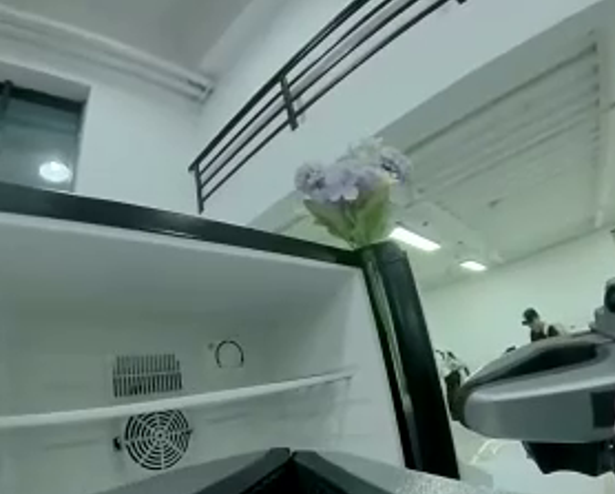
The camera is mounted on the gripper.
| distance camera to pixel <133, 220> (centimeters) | 21.9 |
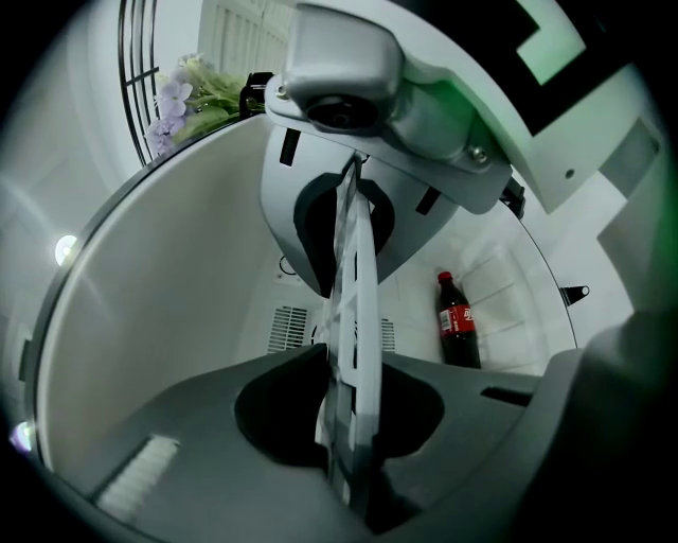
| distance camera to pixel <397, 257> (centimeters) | 10.3 |
